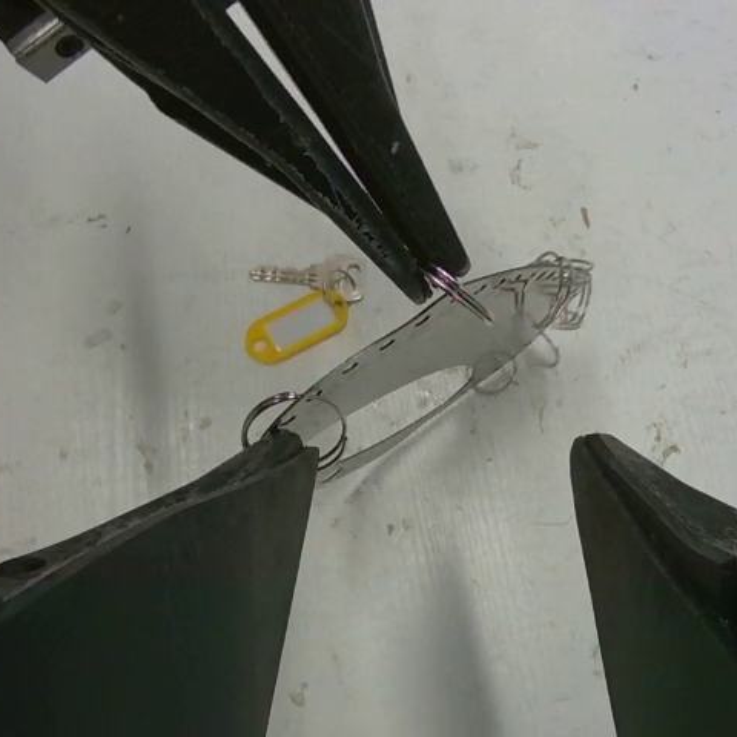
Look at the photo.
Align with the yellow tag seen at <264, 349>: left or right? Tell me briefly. For alignment with the yellow tag seen at <264, 349>, the direction of travel is left.
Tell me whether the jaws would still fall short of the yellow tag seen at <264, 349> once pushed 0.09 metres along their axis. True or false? true
